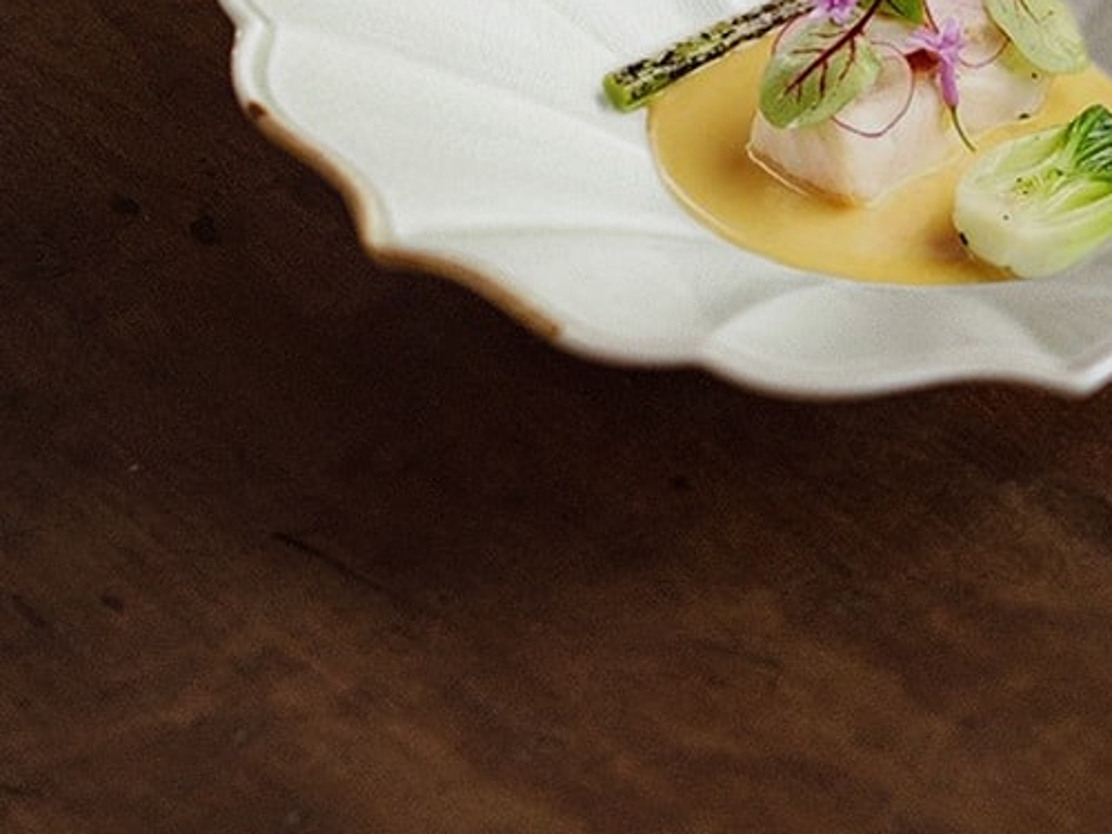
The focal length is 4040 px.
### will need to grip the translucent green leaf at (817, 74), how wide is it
around 1.4cm

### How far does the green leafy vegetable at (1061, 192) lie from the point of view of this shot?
around 62.7cm

